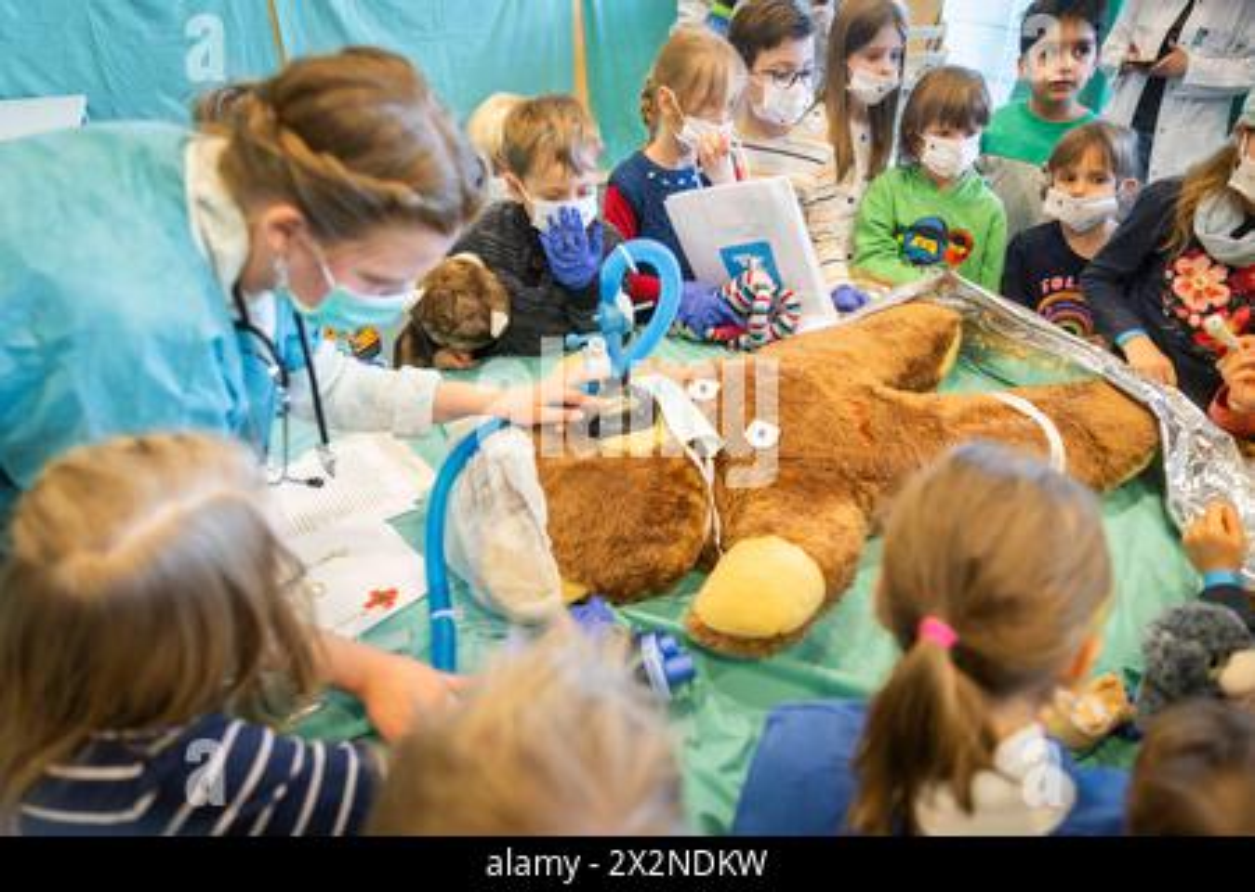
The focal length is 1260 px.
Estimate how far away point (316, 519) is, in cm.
185.0
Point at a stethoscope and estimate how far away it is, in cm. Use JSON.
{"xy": [285, 394], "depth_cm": 172.1}
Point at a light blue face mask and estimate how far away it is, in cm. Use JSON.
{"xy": [347, 305], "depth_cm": 153.0}
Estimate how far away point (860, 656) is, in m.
1.68
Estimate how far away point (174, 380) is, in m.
1.39
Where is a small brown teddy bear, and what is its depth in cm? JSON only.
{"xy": [455, 316], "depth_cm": 225.5}
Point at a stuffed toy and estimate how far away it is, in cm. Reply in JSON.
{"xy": [804, 469], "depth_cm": 179.4}
